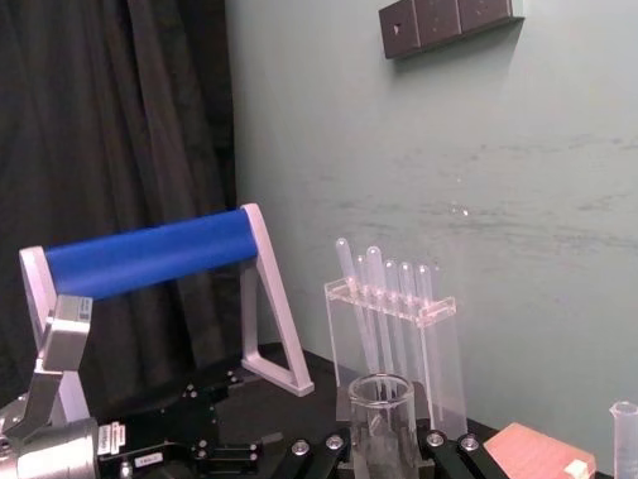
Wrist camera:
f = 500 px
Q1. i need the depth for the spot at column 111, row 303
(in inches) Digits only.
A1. 43.6

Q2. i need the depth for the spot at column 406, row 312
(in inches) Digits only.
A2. 18.6

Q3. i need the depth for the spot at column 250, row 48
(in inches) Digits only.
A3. 51.3

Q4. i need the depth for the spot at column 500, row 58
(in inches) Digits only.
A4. 28.9

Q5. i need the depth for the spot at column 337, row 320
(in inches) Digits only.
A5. 22.5

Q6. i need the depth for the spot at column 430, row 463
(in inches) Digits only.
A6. 5.6

